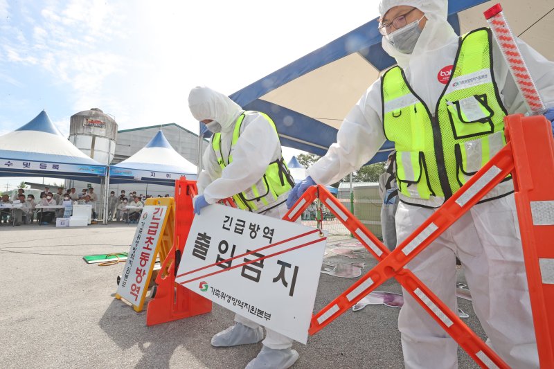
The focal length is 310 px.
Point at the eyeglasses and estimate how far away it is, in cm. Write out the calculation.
Position in the image: (394, 23)
Opposite edges: (380, 32), (416, 8)
Size in the image = √((416 - 380)² + (32 - 8)²) = 43 px
Physical size ≈ 14.1 cm
Distance from the camera = focal length · physical size / size in the image = 310 · 14.1 / 43 = 101.7 cm
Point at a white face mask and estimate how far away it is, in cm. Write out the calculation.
Position in the image: (406, 37)
Opposite edges: (394, 47), (424, 16)
Size in the image = √((424 - 394)² + (47 - 16)²) = 43 px
Physical size ≈ 13.9 cm
Distance from the camera = focal length · physical size / size in the image = 310 · 13.9 / 43 = 100.2 cm
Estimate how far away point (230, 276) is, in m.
1.17
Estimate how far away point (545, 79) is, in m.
0.79
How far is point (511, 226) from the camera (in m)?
0.77
